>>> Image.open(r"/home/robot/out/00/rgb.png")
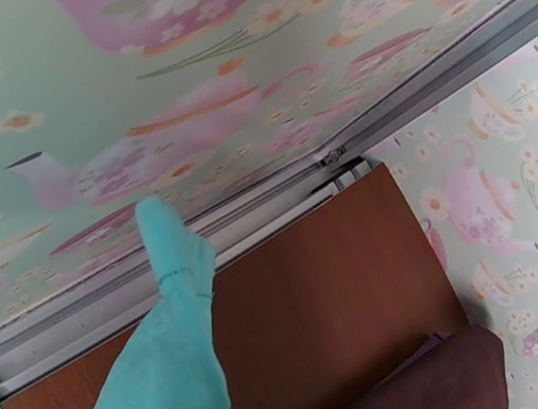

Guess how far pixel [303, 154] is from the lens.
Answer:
That's 47.9 cm.
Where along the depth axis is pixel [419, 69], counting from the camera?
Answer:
37.2 cm from the camera.
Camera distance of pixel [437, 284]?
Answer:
Close to 48.2 cm.
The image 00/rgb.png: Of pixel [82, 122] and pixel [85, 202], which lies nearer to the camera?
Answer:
I'd say pixel [82, 122].
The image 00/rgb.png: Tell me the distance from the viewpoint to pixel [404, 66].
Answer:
Around 32.4 cm.
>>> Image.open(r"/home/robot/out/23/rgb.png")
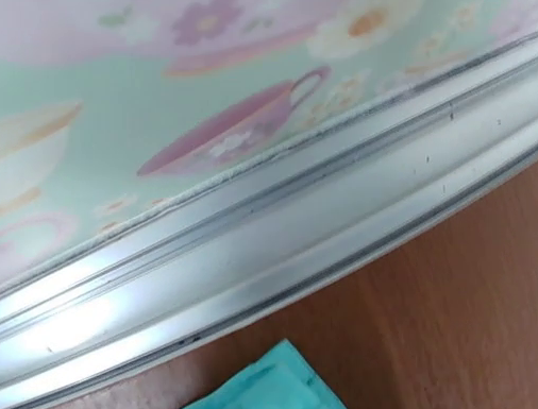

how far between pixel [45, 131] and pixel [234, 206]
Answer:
Around 9.7 cm.
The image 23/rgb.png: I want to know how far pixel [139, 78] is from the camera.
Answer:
The depth is 8.7 cm.
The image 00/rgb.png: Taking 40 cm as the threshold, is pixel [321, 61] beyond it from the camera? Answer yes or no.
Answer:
No
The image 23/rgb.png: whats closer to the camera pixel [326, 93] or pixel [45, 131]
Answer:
Pretty sure it's pixel [45, 131].
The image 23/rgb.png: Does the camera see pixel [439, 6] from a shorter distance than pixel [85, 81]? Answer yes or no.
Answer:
No
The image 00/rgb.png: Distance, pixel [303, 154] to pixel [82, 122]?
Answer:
Looks like 38.0 cm.
